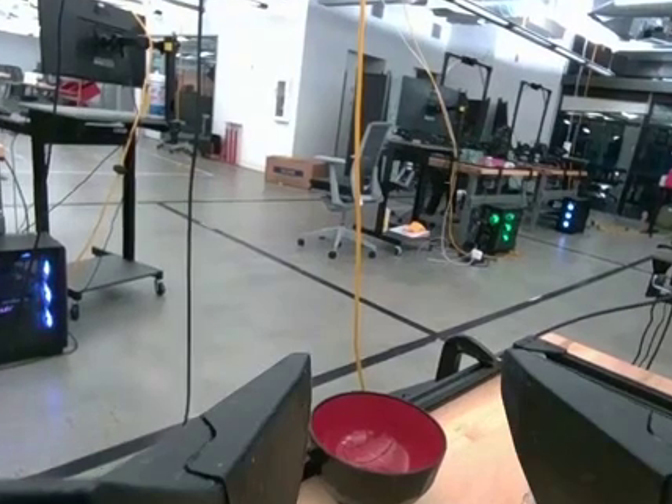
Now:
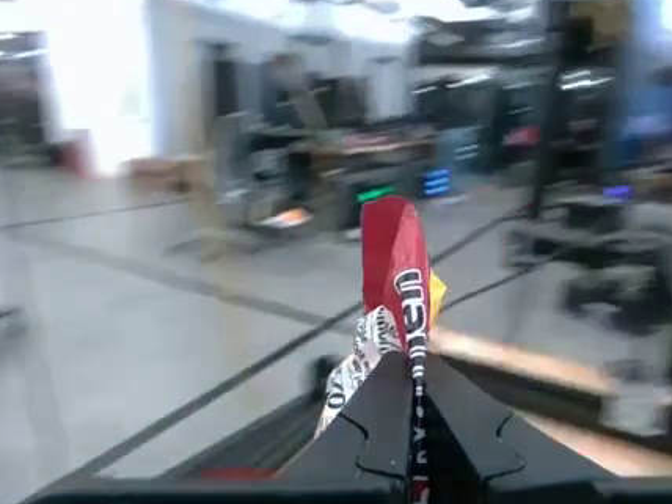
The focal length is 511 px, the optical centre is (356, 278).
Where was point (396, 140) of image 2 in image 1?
[533, 167]
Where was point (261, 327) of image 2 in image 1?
[377, 326]
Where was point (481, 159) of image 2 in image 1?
[614, 199]
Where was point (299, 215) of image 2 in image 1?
[419, 229]
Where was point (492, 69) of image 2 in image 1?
[647, 105]
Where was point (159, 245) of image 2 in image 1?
[287, 237]
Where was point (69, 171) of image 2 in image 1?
[218, 160]
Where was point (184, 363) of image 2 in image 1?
[298, 346]
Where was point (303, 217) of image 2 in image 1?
[423, 231]
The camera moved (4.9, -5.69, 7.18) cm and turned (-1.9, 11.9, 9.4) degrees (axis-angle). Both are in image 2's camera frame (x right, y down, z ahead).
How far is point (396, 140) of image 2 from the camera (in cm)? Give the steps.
In image 1: (533, 167)
Lens distortion: small
With the camera's turn undone = (533, 167) rotated by (1.9, -11.9, -9.4) degrees = (401, 136)
Shift in x = 401 − 396 = 5 px, too small to triangulate
Depth by eye ≈ 526.4 cm
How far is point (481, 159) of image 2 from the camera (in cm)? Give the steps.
In image 1: (614, 199)
Lens distortion: small
With the camera's turn undone = (614, 199) rotated by (1.9, -11.9, -9.4) degrees = (477, 158)
Shift in x = 477 − 481 = -4 px, too small to triangulate
Depth by eye ≈ 541.1 cm
